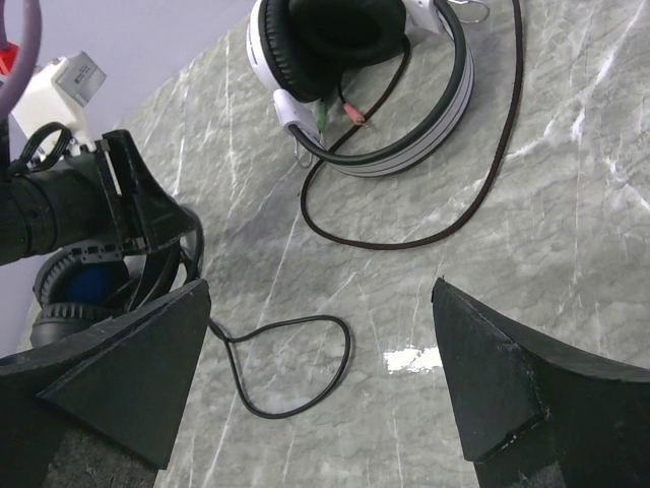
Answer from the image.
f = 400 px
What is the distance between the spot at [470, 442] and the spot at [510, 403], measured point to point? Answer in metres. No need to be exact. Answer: 0.03 m
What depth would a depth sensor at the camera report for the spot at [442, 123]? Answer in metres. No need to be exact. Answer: 0.27 m
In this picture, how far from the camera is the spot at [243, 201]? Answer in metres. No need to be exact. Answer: 0.43 m
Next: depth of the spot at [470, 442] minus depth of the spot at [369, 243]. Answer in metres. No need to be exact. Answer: -0.20 m
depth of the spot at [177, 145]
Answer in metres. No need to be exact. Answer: 0.58 m
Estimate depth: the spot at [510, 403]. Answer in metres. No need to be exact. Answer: 0.08 m
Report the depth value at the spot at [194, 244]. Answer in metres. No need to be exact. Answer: 0.46 m
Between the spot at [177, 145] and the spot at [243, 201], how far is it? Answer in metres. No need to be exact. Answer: 0.22 m
